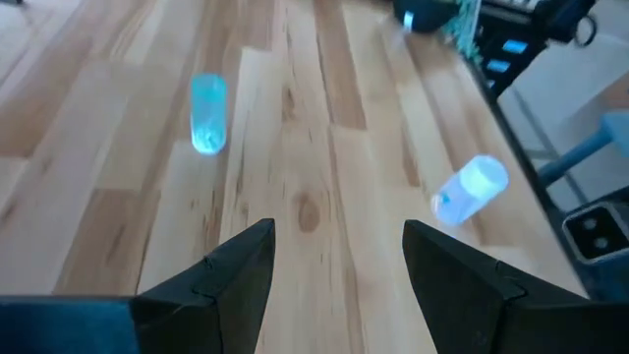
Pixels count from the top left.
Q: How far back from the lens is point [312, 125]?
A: Approximately 305 mm.
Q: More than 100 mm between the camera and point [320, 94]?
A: Yes.
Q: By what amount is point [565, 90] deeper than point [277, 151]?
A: Approximately 2062 mm.
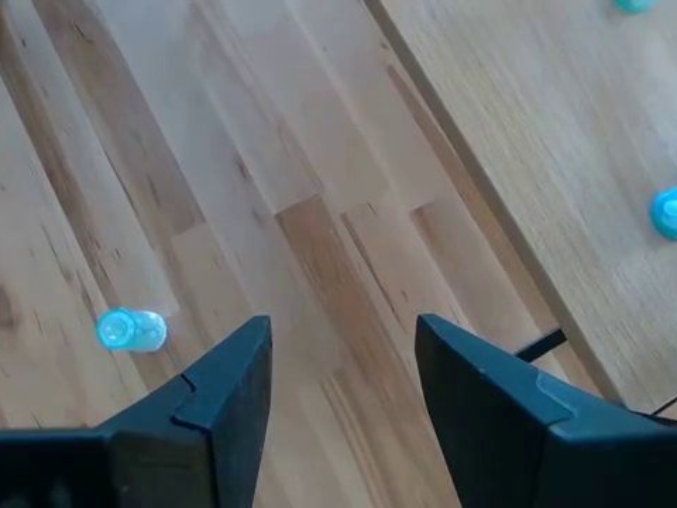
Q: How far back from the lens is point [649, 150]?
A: Approximately 215 mm.
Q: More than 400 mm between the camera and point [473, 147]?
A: No.
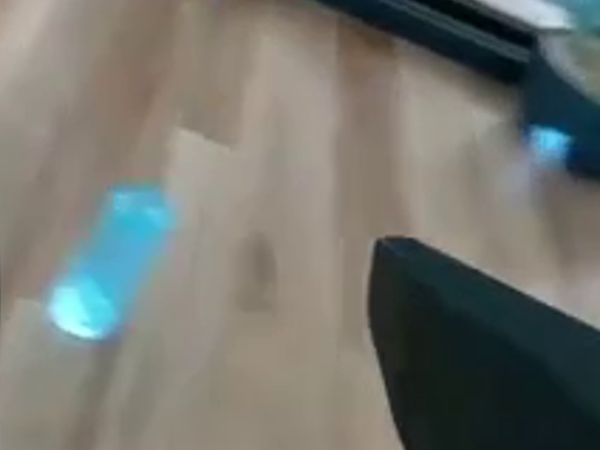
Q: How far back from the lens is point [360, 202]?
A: Approximately 488 mm.
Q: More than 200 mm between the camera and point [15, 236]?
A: Yes.
